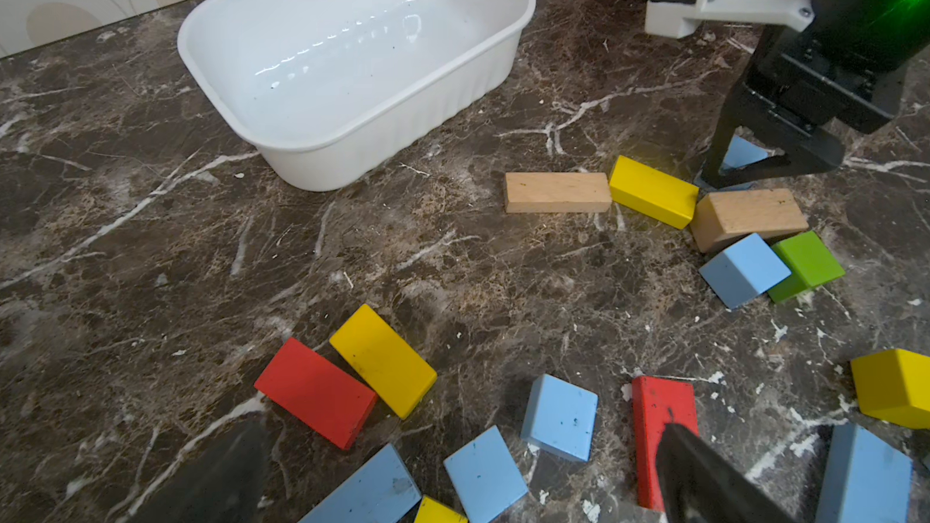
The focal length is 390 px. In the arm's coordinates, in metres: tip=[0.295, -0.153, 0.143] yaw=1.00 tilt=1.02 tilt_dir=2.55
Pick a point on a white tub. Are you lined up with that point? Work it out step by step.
White tub: pixel (389, 137)
Where the gripper would land if lowered straight down: (456, 459)
Offset right in the image ~ -0.047 m
Offset up in the image ~ 0.182 m
Image right, in the arm's axes = (cos(yaw), sin(yaw)) = (cos(1.00), sin(1.00)) = (0.540, 0.841)
Image up, in the arm's axes = (-sin(yaw), cos(yaw)) = (-0.841, 0.540)
Move = offset right * image right + offset up * image up = -0.047 * (0.540, 0.841) + 0.182 * (-0.841, 0.540) = (-0.178, 0.059) m
New position = tip + move = (0.295, -0.153) + (-0.178, 0.059) = (0.117, -0.094) m
Distance to move = sqrt((-0.178)**2 + 0.059**2) = 0.188 m
Lined up (within 0.02 m)? 0.188 >= 0.02, so no
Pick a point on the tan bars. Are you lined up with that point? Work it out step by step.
Tan bars: pixel (558, 191)
Where the gripper would land if lowered straight down: (456, 459)
Offset right in the image ~ 0.073 m
Offset up in the image ~ 0.156 m
Image right, in the arm's axes = (cos(yaw), sin(yaw)) = (cos(1.00), sin(1.00)) = (0.540, 0.841)
Image up, in the arm's axes = (-sin(yaw), cos(yaw)) = (-0.841, 0.540)
Move = offset right * image right + offset up * image up = 0.073 * (0.540, 0.841) + 0.156 * (-0.841, 0.540) = (-0.092, 0.146) m
New position = tip + move = (0.295, -0.153) + (-0.092, 0.146) = (0.203, -0.007) m
Distance to move = sqrt((-0.092)**2 + 0.146**2) = 0.173 m
Lined up (within 0.02 m)? 0.173 >= 0.02, so no
